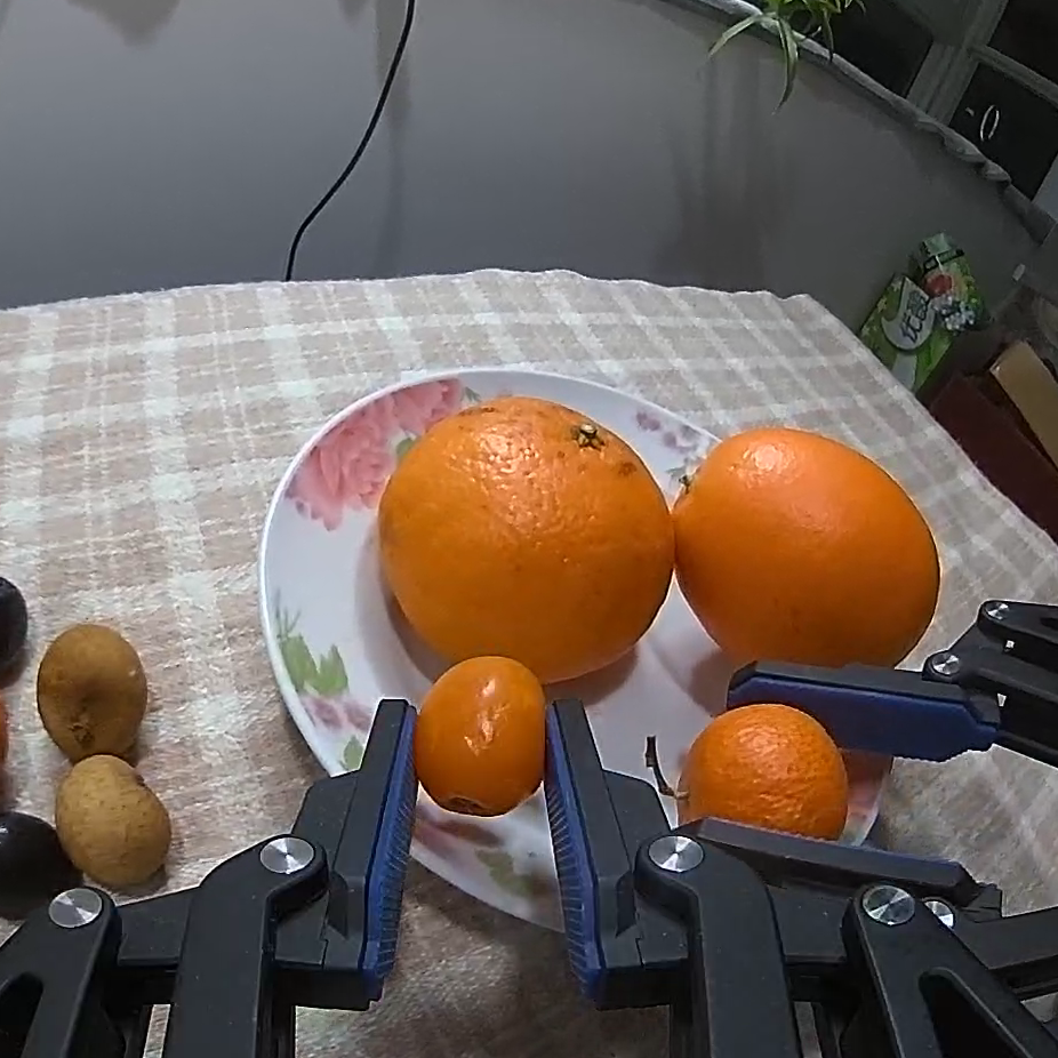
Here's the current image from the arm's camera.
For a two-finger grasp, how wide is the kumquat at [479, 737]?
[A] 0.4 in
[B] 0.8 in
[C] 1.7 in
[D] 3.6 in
[B]
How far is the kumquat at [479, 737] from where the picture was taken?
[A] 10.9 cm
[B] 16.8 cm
[A]
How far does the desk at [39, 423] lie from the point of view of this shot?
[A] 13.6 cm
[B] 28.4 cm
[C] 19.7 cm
[C]
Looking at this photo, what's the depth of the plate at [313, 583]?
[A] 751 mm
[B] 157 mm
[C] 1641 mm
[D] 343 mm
[B]
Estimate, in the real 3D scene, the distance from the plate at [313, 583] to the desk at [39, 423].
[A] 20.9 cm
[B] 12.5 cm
[B]
